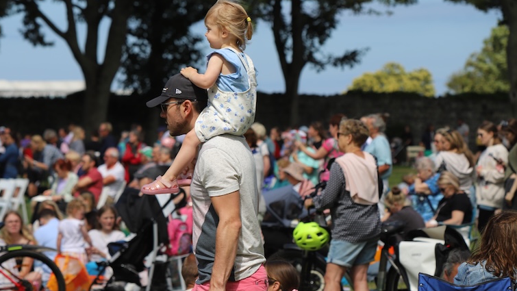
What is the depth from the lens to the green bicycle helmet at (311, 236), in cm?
1241.3
